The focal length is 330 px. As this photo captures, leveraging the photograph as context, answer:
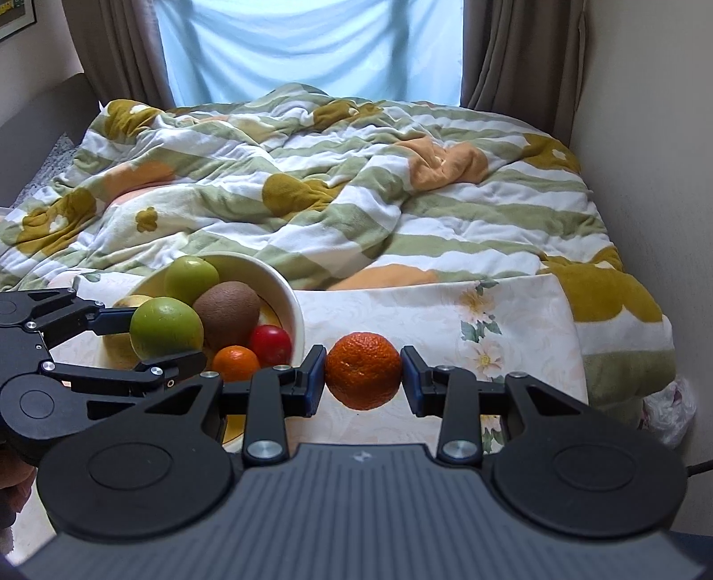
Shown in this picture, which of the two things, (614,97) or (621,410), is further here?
(614,97)

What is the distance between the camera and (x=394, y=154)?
0.708m

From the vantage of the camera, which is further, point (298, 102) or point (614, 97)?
point (298, 102)

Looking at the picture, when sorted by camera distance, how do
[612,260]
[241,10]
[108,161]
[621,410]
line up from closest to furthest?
[621,410] → [612,260] → [108,161] → [241,10]

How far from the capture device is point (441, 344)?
0.260 meters

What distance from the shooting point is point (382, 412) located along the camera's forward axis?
0.227 m

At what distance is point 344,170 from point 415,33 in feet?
2.634

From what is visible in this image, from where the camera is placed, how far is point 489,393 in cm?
8.6

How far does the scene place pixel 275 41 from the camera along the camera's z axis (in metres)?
1.104

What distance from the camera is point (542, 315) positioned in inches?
10.36

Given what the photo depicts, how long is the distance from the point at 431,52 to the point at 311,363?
138.2 cm

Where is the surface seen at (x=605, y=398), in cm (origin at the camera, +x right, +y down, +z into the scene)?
(33.1, 16.8, 33.7)

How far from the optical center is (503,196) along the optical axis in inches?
26.76

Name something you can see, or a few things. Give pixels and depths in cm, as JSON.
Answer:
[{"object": "mandarin", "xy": [362, 376], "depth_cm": 11.7}]

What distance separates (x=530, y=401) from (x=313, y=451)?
0.054 m

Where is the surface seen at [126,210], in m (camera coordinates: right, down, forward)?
(-0.568, -0.155, 0.652)

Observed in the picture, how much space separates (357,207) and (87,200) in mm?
822

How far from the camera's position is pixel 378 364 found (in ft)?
0.393
